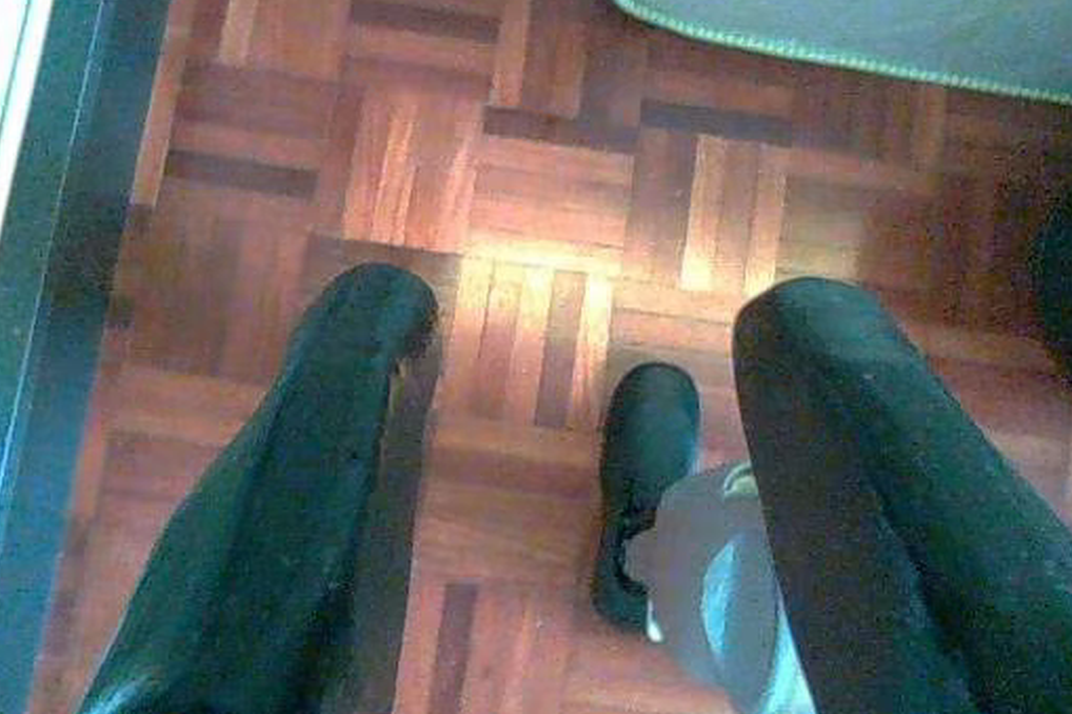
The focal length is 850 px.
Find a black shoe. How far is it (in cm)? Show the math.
Position in the image: (651, 441)
Edge pixels: (630, 627), (659, 366)
Size in the image = sqrt((659 - 630)^2 + (627 - 366)^2) = 263 px
Physical size: about 19.1 cm
Distance from the camera = focal length * physical size / size in the image = 850 * 19.1 / 263 = 61.7 cm
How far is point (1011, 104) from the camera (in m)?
0.68
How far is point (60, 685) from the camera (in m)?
0.61
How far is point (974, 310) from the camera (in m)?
0.66
